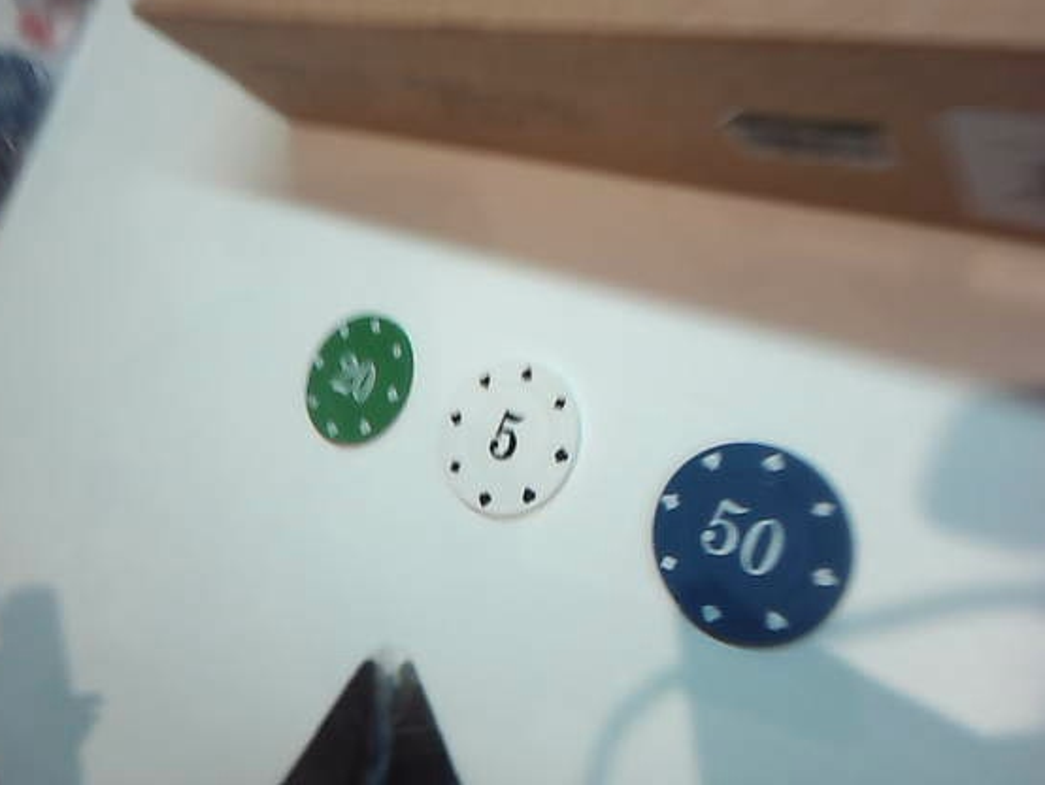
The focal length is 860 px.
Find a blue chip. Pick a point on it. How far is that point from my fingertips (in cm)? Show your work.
Where the fingertips would meet: pixel (387, 663), depth: about 9.6 cm
Blue chip: pixel (751, 531), depth: about 16.9 cm
Forward = object depth - fingertip depth = 16.9 - 9.6 = 7.3 cm
Right of the fingertips: about 6.5 cm
Down from the fingertips: about 0.2 cm
Total distance = sqrt(forward^2 + right^2 + down^2) = sqrt(7.3^2 + 6.5^2 + 0.2^2) = 9.8 cm
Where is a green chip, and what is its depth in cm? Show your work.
Pixel: (357, 389)
Edges: (359, 316), (359, 442)
Size in the image = 442 - 316 = 126 px
Real size: about 3.8 cm
Distance from the camera = focal length * real size / size in the image = 860 * 3.8 / 126 = 25.9 cm
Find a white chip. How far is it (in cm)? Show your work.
Pixel: (514, 427)
Edges: (511, 365), (511, 514)
Size in the image = 514 - 365 = 149 px
Real size: about 3.7 cm
Distance from the camera = focal length * real size / size in the image = 860 * 3.7 / 149 = 21.4 cm
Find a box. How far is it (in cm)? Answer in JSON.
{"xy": [823, 40], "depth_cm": 12.4}
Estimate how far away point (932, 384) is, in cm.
16.0
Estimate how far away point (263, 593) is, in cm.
24.0
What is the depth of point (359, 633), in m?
0.217
